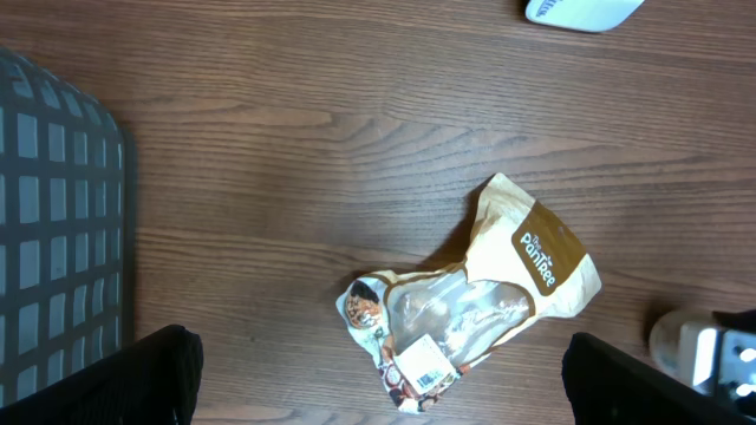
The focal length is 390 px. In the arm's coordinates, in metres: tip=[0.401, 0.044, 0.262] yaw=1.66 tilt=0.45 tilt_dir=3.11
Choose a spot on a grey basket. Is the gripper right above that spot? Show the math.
Grey basket: at (66, 234)
Spot straight below the gripper: (362, 246)
Gap right in the picture ~ -0.188 m
Gap up in the picture ~ 0.018 m
Picture right, in the arm's axes = (cos(yaw), sin(yaw)) = (cos(1.66), sin(1.66)) = (-0.089, 0.996)
Picture up, in the arm's axes = (-sin(yaw), cos(yaw)) = (-0.996, -0.089)
Move = gap right * picture right + gap up * picture up = -0.188 * (-0.089, 0.996) + 0.018 * (-0.996, -0.089) = (-0.001, -0.189) m
New position = tip + move = (0.401, 0.044) + (-0.001, -0.189) = (0.400, -0.145) m
Distance to move = sqrt((-0.001)**2 + (-0.189)**2) = 0.189 m
Lined up (within 0.02 m)? 0.189 >= 0.02, so no
